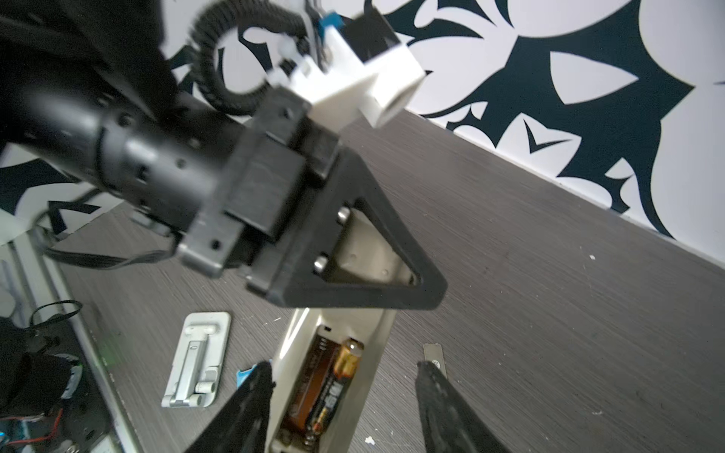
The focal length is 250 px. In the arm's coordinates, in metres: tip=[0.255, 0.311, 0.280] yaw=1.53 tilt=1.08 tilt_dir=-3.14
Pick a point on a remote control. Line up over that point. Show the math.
Remote control: at (304, 327)
Spot straight below the gripper: (347, 380)
Gap right in the image ≈ -0.019 m
Gap up in the image ≈ 0.020 m
Image right, in the arm's axes = (cos(yaw), sin(yaw)) = (cos(1.53), sin(1.53)) = (0.041, 0.999)
Image up, in the arm's axes = (-sin(yaw), cos(yaw)) = (-0.999, 0.041)
Move = gap right * image right + gap up * image up = -0.019 * (0.041, 0.999) + 0.020 * (-0.999, 0.041) = (-0.021, -0.018) m
Goal = tip + move = (0.255, 0.311) + (-0.021, -0.018) = (0.234, 0.293) m
Length of the move = sqrt((-0.021)^2 + (-0.018)^2) = 0.028 m
Lined up to begin with (within 0.02 m)? 0.028 >= 0.02, so no
